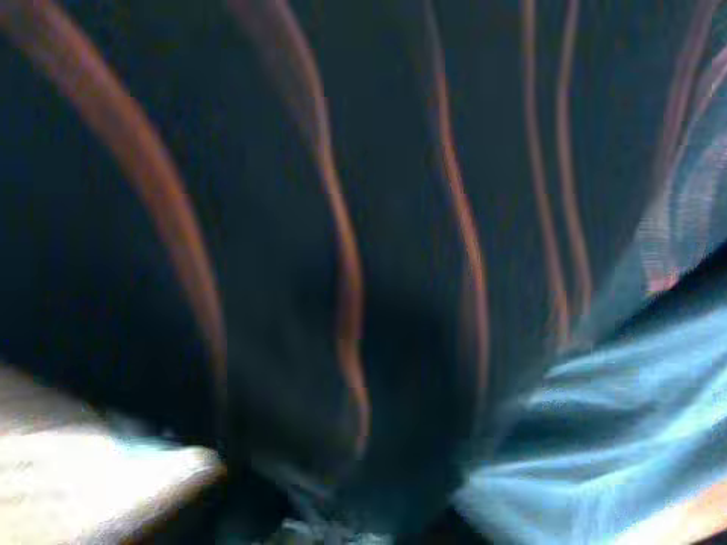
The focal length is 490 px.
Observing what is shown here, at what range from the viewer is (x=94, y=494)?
8.6 centimetres

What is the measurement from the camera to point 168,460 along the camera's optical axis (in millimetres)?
88

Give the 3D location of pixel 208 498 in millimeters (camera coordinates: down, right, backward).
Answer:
(32, -22, -68)

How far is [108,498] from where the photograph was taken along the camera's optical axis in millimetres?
88

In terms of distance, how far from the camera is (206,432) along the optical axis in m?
0.086

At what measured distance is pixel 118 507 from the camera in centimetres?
9.0

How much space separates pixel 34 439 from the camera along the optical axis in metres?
0.074

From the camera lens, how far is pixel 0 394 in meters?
0.067

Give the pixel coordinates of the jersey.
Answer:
(340, 227)

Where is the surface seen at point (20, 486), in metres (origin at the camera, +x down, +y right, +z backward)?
(0.036, -0.058, -0.078)

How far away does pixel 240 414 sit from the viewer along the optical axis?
3.44 inches
